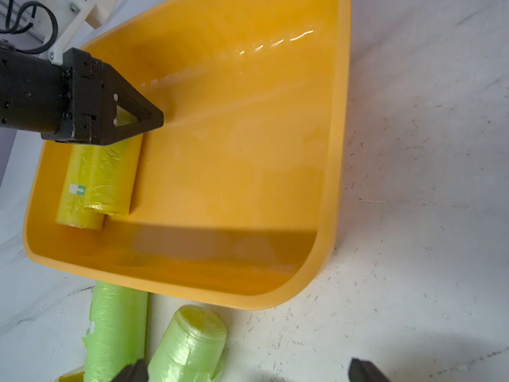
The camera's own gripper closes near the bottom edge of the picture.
[INFO] depth at the yellow roll located at (x=75, y=216): 0.33 metres
[INFO] the yellow roll located at (x=75, y=216) horizontal side vs hand: left
